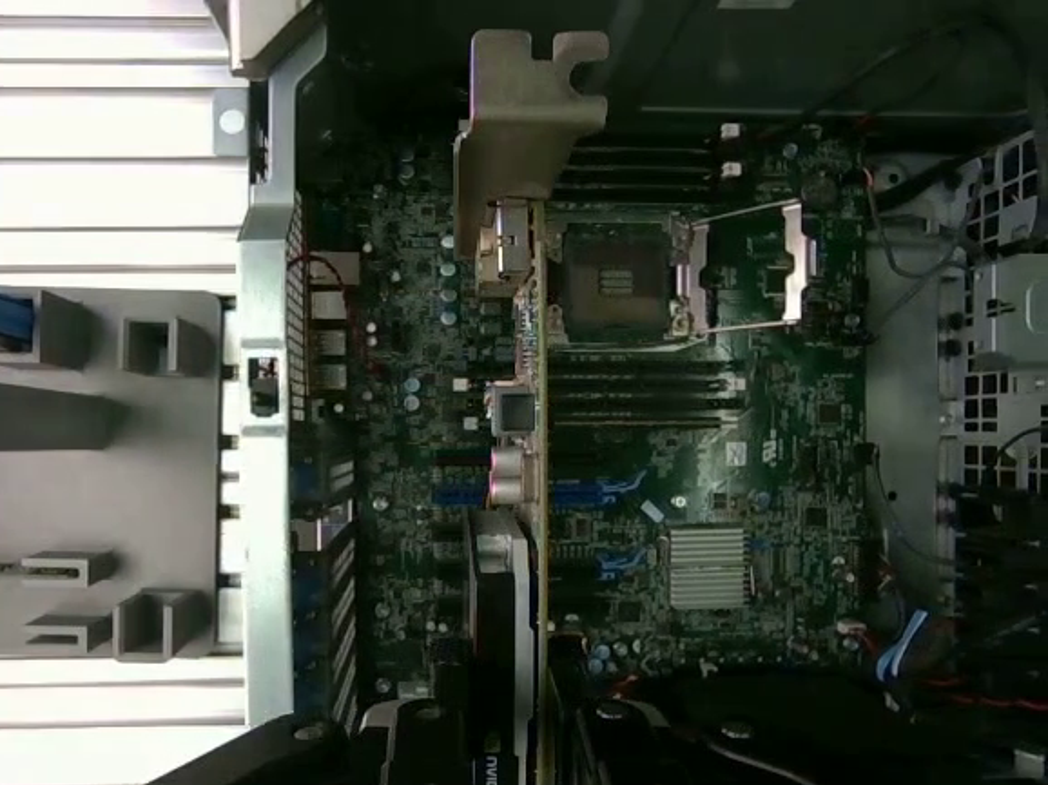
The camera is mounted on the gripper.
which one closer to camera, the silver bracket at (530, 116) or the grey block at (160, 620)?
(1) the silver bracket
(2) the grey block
(1)
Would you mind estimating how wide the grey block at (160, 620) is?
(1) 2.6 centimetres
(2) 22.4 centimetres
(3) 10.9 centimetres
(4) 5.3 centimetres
(4)
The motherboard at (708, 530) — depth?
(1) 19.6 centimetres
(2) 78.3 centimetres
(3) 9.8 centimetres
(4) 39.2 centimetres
(4)
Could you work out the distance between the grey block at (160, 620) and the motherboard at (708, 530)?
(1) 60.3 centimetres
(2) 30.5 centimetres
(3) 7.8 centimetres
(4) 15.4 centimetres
(2)
